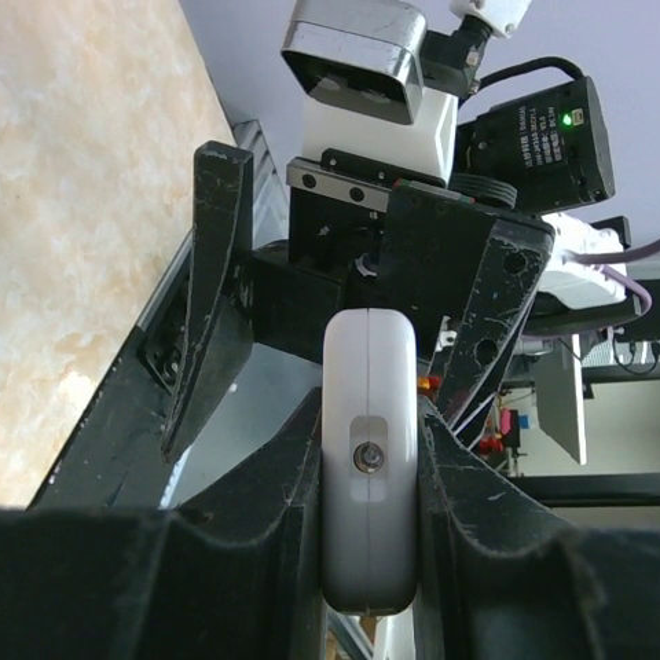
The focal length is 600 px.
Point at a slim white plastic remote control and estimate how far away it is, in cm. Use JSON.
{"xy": [367, 552], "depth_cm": 9.5}
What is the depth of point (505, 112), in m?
0.28
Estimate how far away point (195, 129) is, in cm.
63.3
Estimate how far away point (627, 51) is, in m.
0.66
